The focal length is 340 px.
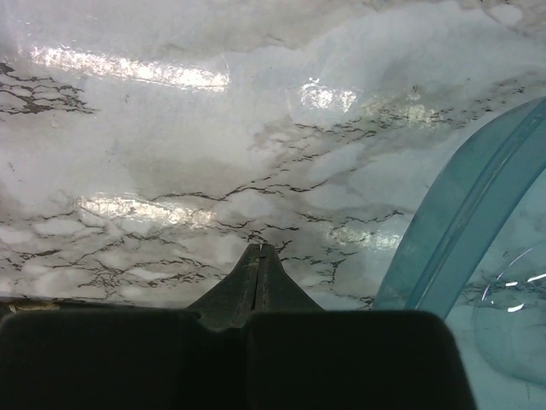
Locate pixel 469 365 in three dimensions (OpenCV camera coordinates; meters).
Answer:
(0.115, 0.094, 0.196)

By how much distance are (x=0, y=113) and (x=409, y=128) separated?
183mm

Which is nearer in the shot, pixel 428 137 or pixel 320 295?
pixel 428 137

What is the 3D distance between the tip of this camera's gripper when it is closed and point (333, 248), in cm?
4.2

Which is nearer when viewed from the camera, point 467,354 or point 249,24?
point 249,24

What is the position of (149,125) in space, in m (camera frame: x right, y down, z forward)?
(-0.056, -0.036, 0.150)

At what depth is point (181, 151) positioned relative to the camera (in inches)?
6.05

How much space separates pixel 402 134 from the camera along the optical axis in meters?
0.15

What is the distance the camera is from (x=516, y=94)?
149 mm

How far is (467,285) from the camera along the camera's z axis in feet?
0.59

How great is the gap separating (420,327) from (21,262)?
0.654 feet

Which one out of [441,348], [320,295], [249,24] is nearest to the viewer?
[441,348]

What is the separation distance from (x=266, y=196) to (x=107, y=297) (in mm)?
102

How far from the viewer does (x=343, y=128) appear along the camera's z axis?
0.15 meters

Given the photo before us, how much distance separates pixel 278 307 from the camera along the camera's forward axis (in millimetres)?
79

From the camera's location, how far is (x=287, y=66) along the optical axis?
143mm

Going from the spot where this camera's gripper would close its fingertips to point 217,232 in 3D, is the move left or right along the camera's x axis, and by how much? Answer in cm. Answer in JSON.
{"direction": "left", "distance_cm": 2.2}

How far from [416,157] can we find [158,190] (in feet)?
0.41

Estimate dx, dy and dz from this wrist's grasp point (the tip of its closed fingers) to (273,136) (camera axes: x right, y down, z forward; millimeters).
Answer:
(5, -52, 4)

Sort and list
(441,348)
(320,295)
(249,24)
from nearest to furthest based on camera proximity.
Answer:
(441,348)
(249,24)
(320,295)

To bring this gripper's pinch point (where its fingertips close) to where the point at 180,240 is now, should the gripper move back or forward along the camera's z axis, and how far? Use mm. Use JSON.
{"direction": "forward", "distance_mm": 19}

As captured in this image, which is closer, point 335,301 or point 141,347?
point 141,347

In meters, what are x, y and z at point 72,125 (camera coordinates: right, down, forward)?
(-0.091, -0.037, 0.149)

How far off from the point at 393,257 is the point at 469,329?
0.216ft

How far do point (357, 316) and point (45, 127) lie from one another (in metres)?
0.17

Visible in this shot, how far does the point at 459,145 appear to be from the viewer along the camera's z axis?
0.512 feet

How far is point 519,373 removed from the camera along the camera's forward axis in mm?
200
